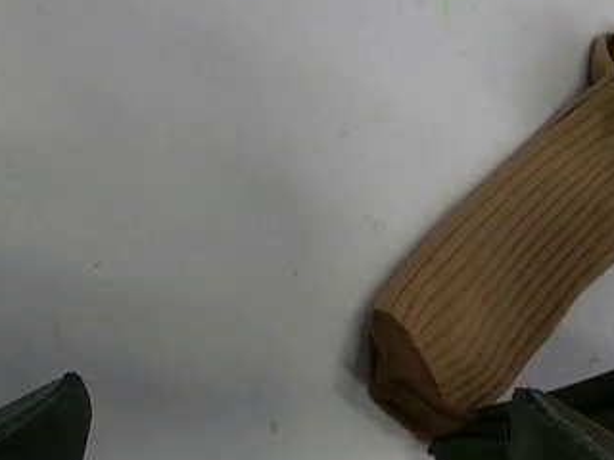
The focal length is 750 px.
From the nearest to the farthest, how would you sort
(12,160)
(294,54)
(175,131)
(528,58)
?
1. (12,160)
2. (175,131)
3. (294,54)
4. (528,58)

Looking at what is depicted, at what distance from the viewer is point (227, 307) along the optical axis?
233mm

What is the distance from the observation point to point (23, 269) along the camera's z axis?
0.651ft

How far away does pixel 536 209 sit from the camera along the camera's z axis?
11.75 inches

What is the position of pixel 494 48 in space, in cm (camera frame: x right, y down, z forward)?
(7.0, -6.7, 28.7)

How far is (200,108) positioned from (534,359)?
0.181 metres

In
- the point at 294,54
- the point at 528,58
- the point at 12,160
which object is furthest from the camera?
the point at 528,58

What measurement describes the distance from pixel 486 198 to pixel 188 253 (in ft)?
0.398

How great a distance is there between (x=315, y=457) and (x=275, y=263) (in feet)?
0.232

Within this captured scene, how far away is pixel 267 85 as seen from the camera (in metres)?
0.235

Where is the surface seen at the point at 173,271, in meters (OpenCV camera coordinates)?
(-0.039, 0.012, 0.222)

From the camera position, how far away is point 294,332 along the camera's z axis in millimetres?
247

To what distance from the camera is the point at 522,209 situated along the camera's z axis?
294mm

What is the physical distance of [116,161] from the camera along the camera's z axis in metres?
0.210

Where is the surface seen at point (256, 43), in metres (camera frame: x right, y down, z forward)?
(-0.015, -0.055, 0.231)

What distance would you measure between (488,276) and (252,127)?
0.365 feet

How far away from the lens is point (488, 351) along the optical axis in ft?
0.932

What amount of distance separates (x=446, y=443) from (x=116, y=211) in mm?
136

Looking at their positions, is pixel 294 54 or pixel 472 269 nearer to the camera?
pixel 294 54

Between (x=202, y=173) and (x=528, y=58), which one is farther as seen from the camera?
(x=528, y=58)

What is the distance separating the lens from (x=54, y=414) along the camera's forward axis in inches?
5.13
